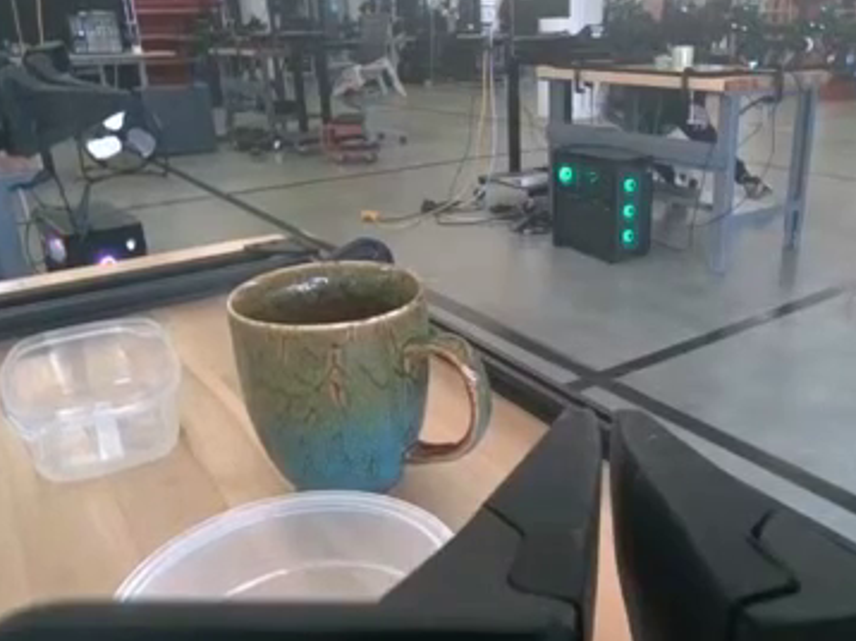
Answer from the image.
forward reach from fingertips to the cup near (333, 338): 24 centimeters
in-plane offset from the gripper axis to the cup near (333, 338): 10 centimeters left / 7 centimeters down
